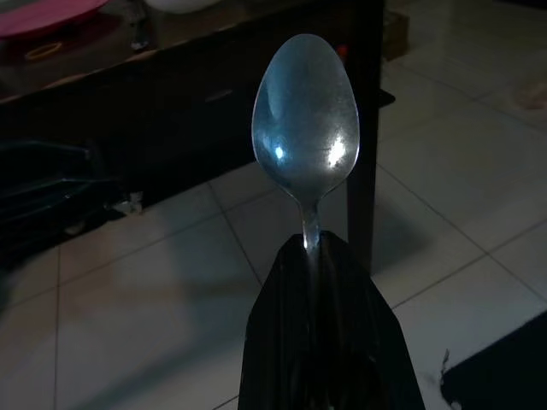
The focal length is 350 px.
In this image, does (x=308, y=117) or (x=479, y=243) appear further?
(x=479, y=243)

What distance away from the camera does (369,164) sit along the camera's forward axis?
2.062 ft

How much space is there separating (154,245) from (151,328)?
0.944ft

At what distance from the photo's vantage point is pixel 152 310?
928 mm

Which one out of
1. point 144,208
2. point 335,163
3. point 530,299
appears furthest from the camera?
point 144,208

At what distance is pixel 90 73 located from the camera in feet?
1.110

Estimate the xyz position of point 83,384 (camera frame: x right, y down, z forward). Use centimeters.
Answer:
(-45.5, 43.7, 82.7)

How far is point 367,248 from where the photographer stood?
77.6 centimetres

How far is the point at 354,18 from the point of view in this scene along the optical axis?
1.379 ft

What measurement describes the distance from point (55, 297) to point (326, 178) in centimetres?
114.1

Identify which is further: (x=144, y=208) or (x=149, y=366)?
(x=144, y=208)

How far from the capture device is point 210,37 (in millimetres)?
360

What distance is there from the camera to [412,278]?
34.41 inches

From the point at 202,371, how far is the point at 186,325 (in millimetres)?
123

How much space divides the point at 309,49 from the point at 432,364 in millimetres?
788

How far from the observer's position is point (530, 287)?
0.815 m

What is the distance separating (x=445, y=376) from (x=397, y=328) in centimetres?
77.9

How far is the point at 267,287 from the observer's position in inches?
3.64

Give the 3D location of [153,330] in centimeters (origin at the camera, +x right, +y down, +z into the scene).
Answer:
(-30.9, 33.2, 88.8)

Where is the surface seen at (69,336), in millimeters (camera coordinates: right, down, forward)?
(-539, 355, 913)

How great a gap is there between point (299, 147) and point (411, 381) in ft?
0.246

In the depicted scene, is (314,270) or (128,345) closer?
(314,270)

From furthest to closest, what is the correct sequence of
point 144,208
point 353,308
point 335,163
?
1. point 144,208
2. point 335,163
3. point 353,308
